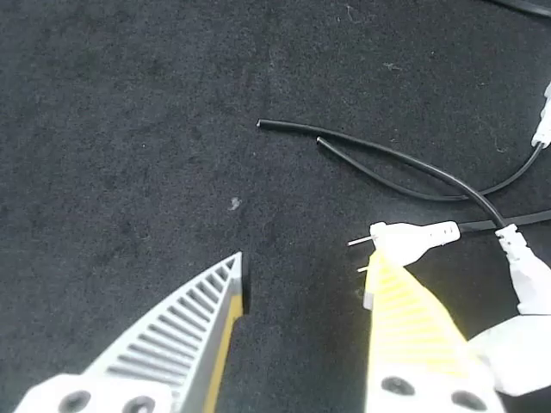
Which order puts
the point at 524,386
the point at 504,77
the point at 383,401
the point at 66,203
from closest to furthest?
1. the point at 383,401
2. the point at 524,386
3. the point at 66,203
4. the point at 504,77

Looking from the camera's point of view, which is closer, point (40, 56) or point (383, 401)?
point (383, 401)

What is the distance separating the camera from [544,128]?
19.3 centimetres

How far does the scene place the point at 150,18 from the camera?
0.716 ft

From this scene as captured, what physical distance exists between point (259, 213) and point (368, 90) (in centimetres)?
8.8

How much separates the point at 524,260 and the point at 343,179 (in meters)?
0.085

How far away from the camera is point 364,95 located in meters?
0.207

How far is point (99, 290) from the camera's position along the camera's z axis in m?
0.180

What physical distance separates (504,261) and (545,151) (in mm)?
64

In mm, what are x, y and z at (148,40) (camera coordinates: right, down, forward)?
(-65, -88, 215)

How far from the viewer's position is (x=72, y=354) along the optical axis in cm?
17.3

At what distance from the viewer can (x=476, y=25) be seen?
220 millimetres

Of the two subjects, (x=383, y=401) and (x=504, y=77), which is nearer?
(x=383, y=401)

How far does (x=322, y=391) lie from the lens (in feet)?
0.554

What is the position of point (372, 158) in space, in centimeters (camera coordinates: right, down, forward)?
(5.3, -2.2, 19.8)

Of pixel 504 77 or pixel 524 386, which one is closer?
pixel 524 386

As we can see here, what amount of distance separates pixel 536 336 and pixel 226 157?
6.09 inches

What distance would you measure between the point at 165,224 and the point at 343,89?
116mm

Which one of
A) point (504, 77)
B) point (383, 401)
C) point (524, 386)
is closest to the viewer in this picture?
point (383, 401)

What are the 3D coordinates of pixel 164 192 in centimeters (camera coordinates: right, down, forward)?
(-5.1, -0.5, 19.2)

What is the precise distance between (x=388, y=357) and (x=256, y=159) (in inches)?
5.02

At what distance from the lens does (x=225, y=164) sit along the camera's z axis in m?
0.196

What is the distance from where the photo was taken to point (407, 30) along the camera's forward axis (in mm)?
218
